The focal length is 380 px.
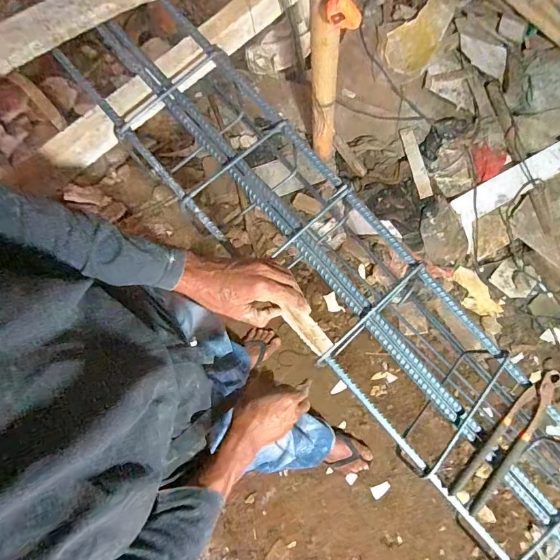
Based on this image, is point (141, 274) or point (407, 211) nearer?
point (141, 274)

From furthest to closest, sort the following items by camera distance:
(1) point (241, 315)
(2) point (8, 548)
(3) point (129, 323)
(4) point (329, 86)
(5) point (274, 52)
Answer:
1. (5) point (274, 52)
2. (4) point (329, 86)
3. (1) point (241, 315)
4. (3) point (129, 323)
5. (2) point (8, 548)

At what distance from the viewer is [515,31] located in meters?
1.39

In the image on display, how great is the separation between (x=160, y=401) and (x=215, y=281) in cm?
15.4

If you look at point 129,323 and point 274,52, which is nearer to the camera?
point 129,323

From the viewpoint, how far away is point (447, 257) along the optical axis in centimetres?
128.8

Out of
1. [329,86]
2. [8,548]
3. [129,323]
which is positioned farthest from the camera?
[329,86]

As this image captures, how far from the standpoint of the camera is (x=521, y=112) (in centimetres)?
128.6

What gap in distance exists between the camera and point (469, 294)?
4.251ft

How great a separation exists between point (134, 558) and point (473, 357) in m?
1.15

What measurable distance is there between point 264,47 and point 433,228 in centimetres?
91.6

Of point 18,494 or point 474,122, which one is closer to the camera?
point 18,494

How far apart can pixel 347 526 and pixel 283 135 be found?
1.41 metres

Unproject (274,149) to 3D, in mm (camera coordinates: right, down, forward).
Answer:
(-11, -509, 1514)

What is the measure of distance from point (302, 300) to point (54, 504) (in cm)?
32.6

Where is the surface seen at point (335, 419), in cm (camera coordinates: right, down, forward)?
(19.0, 46.7, 121.9)

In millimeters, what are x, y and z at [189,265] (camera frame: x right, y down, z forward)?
(-108, -16, 481)

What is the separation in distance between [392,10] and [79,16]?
112.0 cm

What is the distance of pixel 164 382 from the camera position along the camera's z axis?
0.39 m

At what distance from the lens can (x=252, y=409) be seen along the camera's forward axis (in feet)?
1.77

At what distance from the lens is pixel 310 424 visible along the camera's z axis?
43.52 inches

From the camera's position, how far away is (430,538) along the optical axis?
108.4 cm

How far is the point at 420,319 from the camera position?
1279mm
